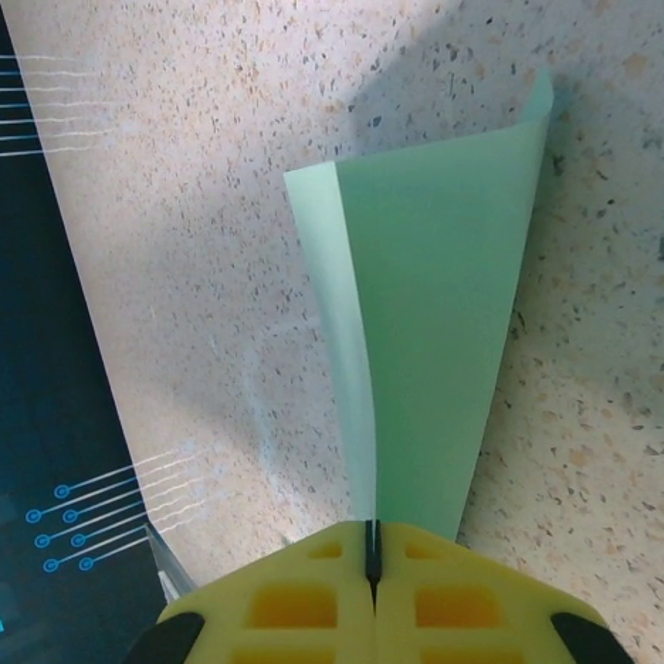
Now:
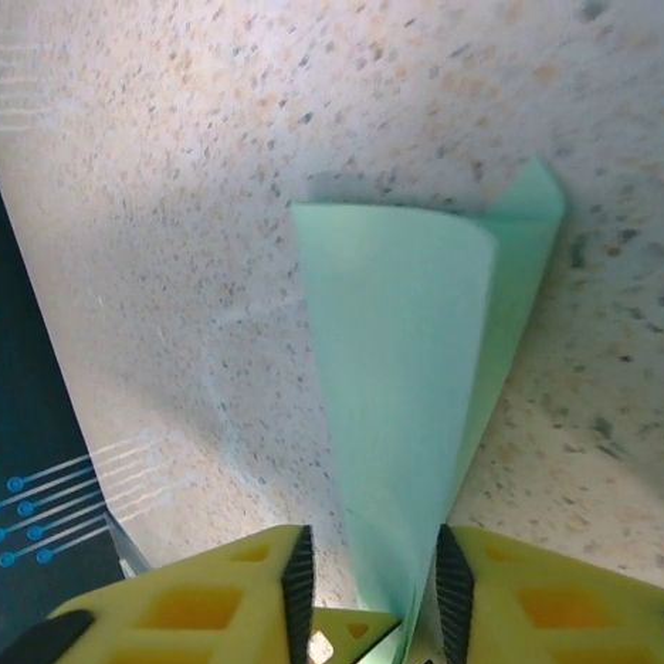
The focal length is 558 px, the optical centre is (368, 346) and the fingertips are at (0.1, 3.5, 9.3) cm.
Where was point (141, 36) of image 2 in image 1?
[208, 51]
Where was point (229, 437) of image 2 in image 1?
[278, 445]
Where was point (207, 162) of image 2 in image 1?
[270, 170]
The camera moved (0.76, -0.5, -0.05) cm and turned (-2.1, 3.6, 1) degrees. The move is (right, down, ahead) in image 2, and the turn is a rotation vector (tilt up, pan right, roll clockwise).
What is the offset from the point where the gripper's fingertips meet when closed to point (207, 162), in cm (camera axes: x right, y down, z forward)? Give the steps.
Same point in image 1: (270, 170)
Lens distortion: small
With the camera's turn undone = (270, 170) rotated by (2.1, -3.6, -1) degrees = (229, 147)
Parallax in x = 229 - 207 = 22 px
Pixels from centre = 229 - 368 = -139 px
Depth = (focal length * move right - pixels from centre * move ahead) / parallax = (558 * 0.76 - (-139) * (-0.05)) / 22 = (424.08 - 6.95) / 22 = 417.13 / 22 = 19.0 cm
Right of the camera = (x - centre x) * depth / focal length = (207 - 368) * 19.0 / 558 = -5.5 cm
Down from the camera = (y - centre y) * depth / focal length = (162 - 346) * 19.0 / 558 = -6.3 cm
Offset = (right, down, depth) - fingertips = (-5.5, -6.3, 19.0) - (0.1, 3.5, 9.3) = (-5.6, -9.8, 9.7) cm
Between the fingers? no
